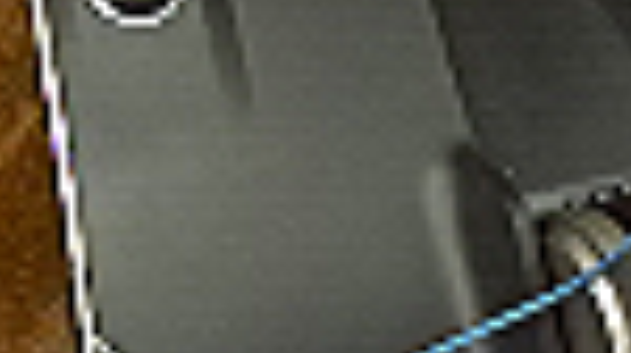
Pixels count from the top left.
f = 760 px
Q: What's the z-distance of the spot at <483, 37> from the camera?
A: 19.6 inches.
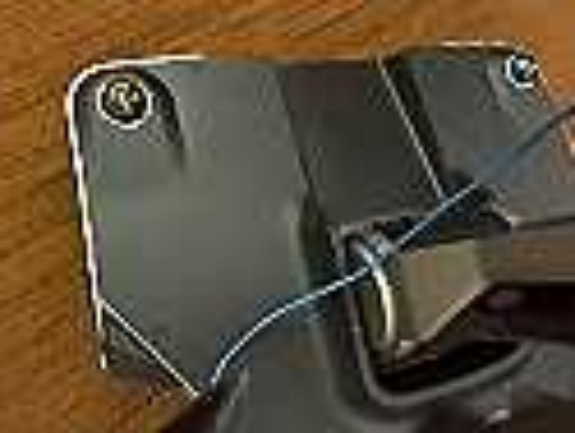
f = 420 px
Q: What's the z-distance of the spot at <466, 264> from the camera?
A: 11.7 inches.
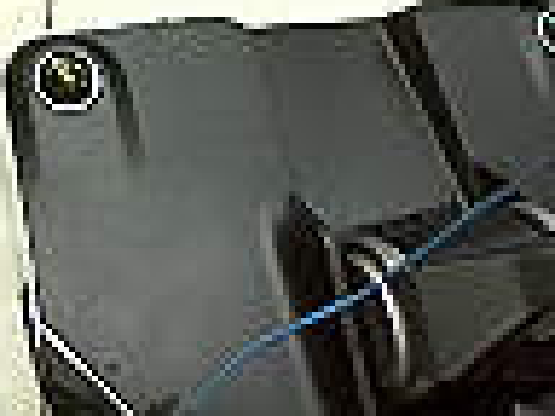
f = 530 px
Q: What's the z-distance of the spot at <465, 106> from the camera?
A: 21.9 inches.
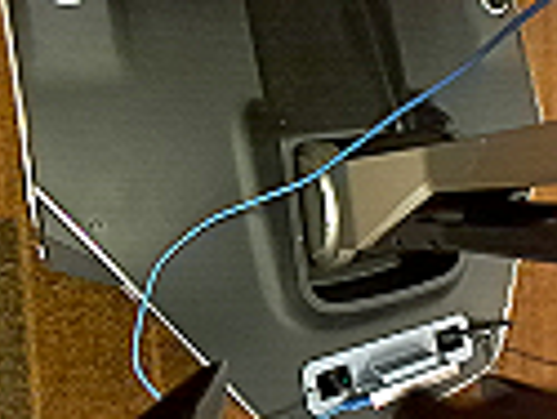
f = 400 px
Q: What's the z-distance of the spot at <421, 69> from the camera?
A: 20.0 inches.
